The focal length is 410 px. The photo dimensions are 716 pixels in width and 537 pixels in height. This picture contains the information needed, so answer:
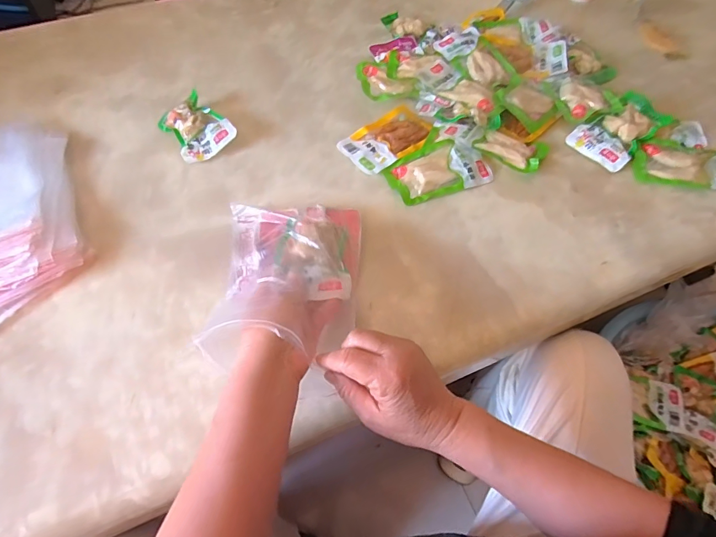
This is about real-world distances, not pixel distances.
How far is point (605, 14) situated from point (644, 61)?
131 millimetres

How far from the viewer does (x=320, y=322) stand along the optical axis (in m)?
0.39

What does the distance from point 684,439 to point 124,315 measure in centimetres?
86.3

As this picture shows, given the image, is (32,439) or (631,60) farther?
(631,60)

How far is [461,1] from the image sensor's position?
0.80m

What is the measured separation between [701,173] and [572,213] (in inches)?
7.89

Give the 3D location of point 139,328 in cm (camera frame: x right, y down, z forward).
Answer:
(-23.0, 6.3, 43.5)

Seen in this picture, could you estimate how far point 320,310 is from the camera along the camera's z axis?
390 mm

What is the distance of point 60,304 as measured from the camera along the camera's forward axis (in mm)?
450

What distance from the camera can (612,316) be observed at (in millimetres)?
793

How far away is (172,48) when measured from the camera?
2.299ft

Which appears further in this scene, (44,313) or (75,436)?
(44,313)

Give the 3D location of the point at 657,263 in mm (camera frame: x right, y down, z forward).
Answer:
(350, -6, 482)

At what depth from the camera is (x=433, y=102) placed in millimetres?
614

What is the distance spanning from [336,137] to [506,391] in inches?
16.83

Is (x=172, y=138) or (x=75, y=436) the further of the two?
(x=172, y=138)

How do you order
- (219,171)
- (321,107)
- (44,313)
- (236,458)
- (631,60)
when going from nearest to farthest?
(236,458)
(44,313)
(219,171)
(321,107)
(631,60)

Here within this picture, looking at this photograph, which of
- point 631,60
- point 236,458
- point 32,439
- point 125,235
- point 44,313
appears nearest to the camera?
point 236,458

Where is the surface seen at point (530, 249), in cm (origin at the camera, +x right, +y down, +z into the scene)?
(20.5, -2.3, 48.9)

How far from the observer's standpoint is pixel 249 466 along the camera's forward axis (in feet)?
0.97

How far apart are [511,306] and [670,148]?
35.8 centimetres

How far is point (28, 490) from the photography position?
35.6cm

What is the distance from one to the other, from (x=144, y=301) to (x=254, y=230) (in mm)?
143
